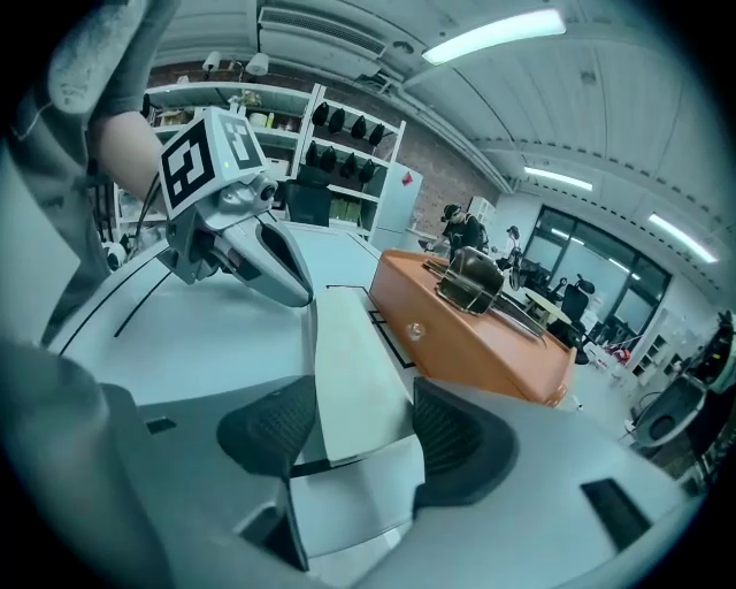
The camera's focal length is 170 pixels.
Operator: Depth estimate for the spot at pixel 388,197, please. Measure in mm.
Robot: 1992 millimetres
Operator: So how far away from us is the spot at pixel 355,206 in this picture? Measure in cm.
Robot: 209.0 centimetres
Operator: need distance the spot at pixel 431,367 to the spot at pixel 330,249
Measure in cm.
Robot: 39.0 centimetres
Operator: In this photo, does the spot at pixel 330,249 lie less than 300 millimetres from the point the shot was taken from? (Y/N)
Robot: N
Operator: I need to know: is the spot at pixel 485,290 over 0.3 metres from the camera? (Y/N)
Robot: N
